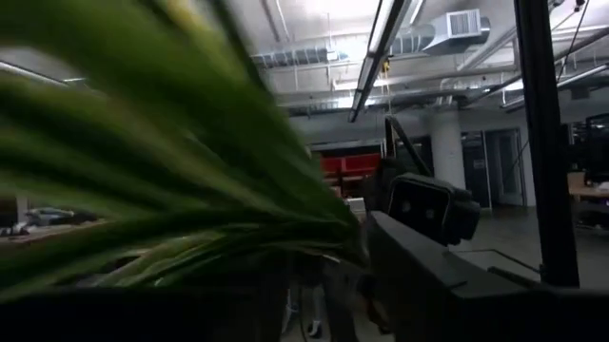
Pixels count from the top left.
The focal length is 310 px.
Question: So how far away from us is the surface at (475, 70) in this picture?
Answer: Roughly 169.2 inches from the viewpoint.

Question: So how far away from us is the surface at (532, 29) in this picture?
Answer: Roughly 19.3 inches from the viewpoint.

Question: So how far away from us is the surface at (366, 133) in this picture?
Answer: Roughly 199.4 inches from the viewpoint.

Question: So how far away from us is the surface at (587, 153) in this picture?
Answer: Roughly 172.7 inches from the viewpoint.

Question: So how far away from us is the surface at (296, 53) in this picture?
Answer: Roughly 143.8 inches from the viewpoint.

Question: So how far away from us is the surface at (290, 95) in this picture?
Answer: Roughly 178.6 inches from the viewpoint.

